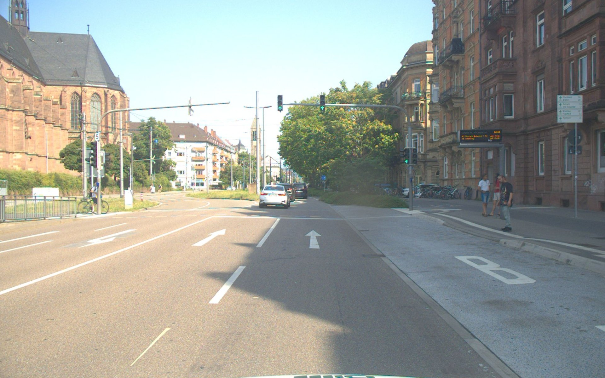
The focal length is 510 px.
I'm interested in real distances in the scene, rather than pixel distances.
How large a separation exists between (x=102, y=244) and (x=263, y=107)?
120 ft

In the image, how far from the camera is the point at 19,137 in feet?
236

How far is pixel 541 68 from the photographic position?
2878cm

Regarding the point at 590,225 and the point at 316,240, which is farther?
the point at 590,225

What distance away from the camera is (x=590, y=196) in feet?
77.3

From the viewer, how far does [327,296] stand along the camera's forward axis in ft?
23.5

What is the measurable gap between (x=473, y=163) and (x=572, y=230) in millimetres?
26888

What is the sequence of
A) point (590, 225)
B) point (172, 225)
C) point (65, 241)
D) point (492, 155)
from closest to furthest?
point (65, 241) → point (590, 225) → point (172, 225) → point (492, 155)

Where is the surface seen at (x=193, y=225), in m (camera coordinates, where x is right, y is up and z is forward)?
(-4.03, -1.34, 18.06)

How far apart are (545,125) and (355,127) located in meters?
38.5

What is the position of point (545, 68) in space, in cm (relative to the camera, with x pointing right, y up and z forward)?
(1334, 629, 2848)

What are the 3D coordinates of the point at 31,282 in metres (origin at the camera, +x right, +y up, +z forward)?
(-4.26, -1.42, 7.85)

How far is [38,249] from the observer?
489 inches

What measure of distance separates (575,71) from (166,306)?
2229 centimetres

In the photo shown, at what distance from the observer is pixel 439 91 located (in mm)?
50522

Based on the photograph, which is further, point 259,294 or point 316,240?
point 316,240

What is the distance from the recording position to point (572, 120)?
19.5 m

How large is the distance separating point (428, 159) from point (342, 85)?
17.3 metres

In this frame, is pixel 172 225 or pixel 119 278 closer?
pixel 119 278

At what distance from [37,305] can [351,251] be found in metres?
7.27

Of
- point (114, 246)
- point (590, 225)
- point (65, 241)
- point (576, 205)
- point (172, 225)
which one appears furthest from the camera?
point (576, 205)

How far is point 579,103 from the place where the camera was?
22.4m

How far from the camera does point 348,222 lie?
2041 cm
